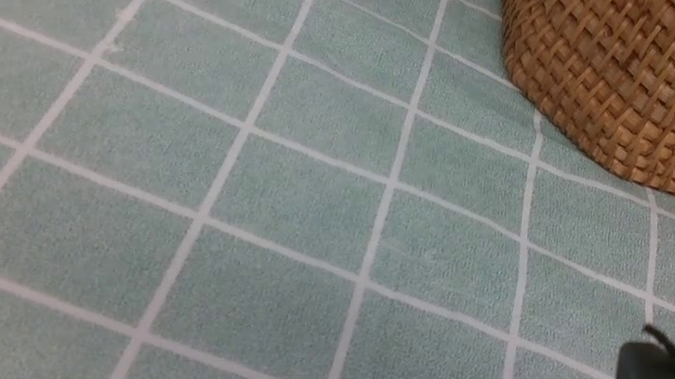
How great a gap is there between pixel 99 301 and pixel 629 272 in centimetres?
16.9

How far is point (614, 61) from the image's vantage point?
28.8 centimetres

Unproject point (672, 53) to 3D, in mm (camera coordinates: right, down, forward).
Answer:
(112, -46, 271)

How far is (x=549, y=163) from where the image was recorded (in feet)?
0.99

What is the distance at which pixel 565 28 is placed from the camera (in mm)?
302

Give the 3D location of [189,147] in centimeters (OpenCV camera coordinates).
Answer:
(-4.3, -1.2, 25.3)

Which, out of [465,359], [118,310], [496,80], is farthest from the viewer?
[496,80]

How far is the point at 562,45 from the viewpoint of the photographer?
303 millimetres

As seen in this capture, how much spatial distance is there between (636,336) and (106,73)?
0.600ft

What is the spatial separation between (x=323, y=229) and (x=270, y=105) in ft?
0.17

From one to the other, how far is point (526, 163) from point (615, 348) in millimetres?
76

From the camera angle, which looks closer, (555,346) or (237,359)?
(237,359)

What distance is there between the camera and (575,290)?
26.4 centimetres

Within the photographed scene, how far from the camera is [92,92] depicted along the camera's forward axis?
255mm

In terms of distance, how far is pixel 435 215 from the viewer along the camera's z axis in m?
0.27

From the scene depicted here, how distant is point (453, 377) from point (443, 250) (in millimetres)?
43

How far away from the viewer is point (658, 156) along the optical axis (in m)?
0.30

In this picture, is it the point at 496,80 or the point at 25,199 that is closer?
the point at 25,199

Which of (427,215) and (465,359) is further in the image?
(427,215)

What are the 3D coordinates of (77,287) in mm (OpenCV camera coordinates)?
(-63, 24, 213)

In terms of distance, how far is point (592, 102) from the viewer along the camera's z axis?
29.8cm

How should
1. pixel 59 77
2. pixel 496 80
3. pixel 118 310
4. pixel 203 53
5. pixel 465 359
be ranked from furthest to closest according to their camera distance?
pixel 496 80
pixel 203 53
pixel 59 77
pixel 465 359
pixel 118 310
